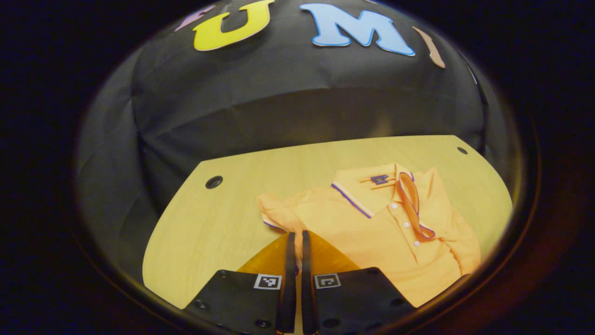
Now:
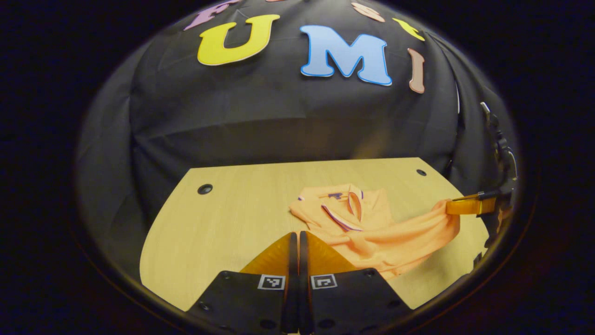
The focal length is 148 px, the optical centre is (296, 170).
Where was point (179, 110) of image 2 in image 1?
[183, 101]
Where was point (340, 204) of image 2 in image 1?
[388, 189]
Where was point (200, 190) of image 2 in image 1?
[208, 184]
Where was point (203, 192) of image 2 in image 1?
[212, 186]
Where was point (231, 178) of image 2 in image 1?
[244, 167]
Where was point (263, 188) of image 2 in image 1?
[284, 176]
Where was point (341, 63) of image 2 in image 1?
[355, 33]
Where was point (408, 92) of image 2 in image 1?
[433, 66]
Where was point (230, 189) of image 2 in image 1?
[243, 180]
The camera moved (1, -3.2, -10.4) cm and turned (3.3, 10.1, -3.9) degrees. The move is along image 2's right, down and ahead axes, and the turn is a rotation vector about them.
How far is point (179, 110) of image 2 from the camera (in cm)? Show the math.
In image 1: (183, 101)
Lens distortion: too large to triangulate
Estimated depth ≈ 43.3 cm
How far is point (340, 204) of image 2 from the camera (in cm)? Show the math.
In image 1: (388, 189)
Lens distortion: too large to triangulate
Estimated depth ≈ 34.9 cm
